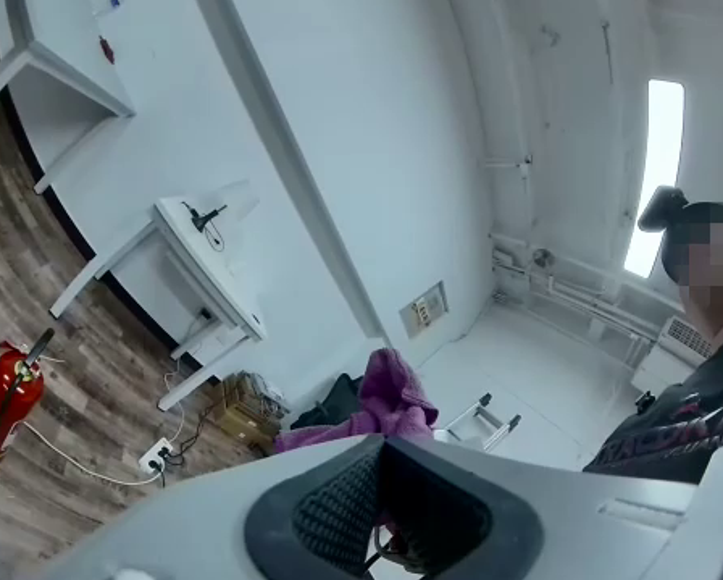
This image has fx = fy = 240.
What depth would a depth sensor at the camera report for the surface at (234, 204)?
1.17 m
Estimate the distance from the camera to the surface at (388, 222).
1.74 m
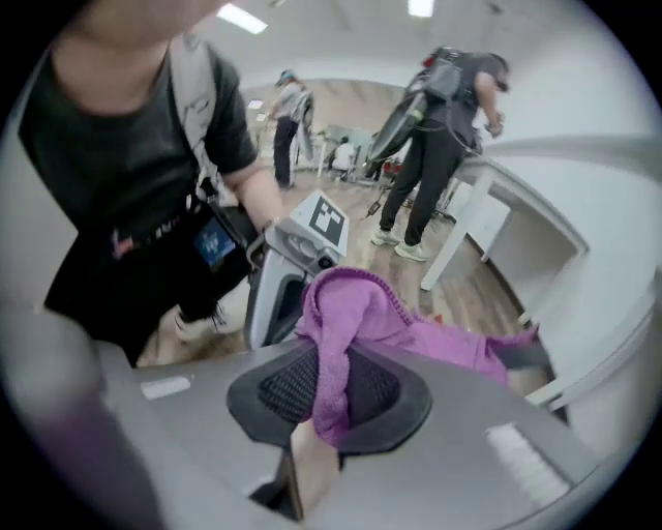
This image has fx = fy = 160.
What depth would a depth sensor at the camera report for the surface at (294, 200)?
1.64 m
Estimate the distance from the camera to the surface at (254, 256).
0.19 m
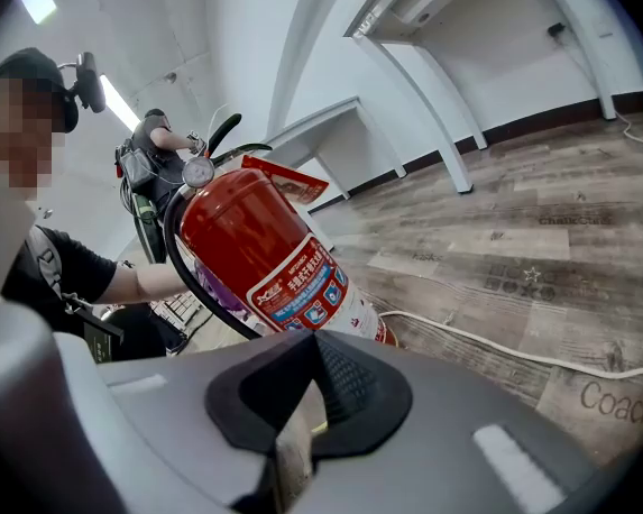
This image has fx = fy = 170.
What depth would a depth sensor at the camera report for the surface at (443, 324)?
0.27 m
Estimate the distance from the camera to the surface at (330, 192).
2.31 m
